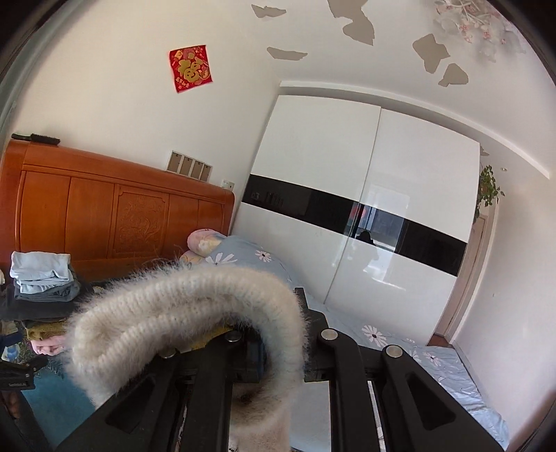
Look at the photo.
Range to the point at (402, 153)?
The camera is separated from the point at (402, 153) by 143.5 centimeters.
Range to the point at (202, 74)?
The camera is separated from the point at (202, 74) by 111.0 centimeters.
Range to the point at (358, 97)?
The camera is separated from the point at (358, 97) by 158.8 centimeters.
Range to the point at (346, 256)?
The camera is separated from the point at (346, 256) by 164.9 centimeters.
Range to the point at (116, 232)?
The camera is separated from the point at (116, 232) by 87.7 centimeters.
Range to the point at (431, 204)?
The camera is separated from the point at (431, 204) by 135.5 centimeters.
